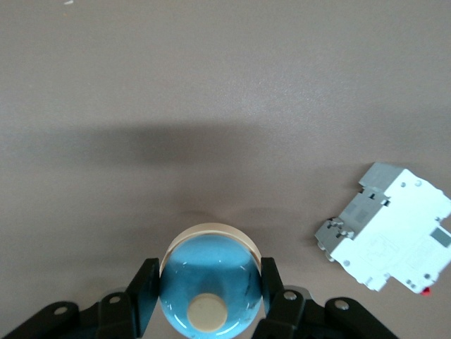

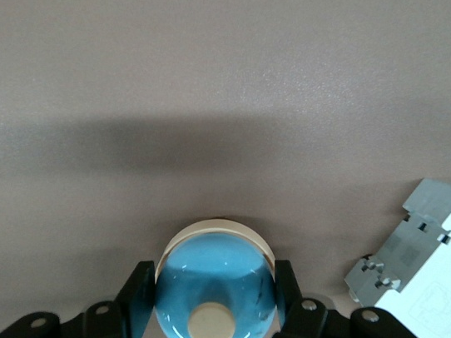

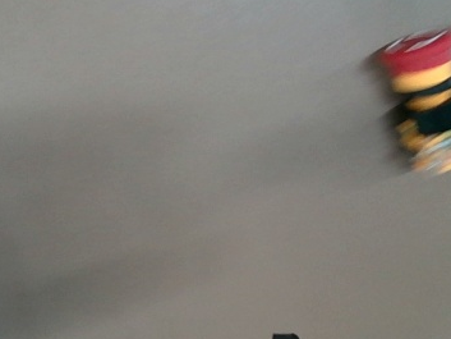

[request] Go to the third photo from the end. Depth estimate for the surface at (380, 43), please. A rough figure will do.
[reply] Maybe 7 in.
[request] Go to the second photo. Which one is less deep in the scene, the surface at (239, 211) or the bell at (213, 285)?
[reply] The bell at (213, 285) is nearer.
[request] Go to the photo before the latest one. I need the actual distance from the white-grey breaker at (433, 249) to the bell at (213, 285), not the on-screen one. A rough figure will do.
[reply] It's about 4 in.
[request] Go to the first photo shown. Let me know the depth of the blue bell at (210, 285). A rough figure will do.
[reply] About 5 in from the camera.
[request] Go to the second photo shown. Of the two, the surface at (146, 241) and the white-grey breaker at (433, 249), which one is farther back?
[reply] The surface at (146, 241) is further away.
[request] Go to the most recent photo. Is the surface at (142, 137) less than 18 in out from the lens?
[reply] yes
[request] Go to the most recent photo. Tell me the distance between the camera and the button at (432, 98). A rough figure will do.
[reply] Close to 12 in.
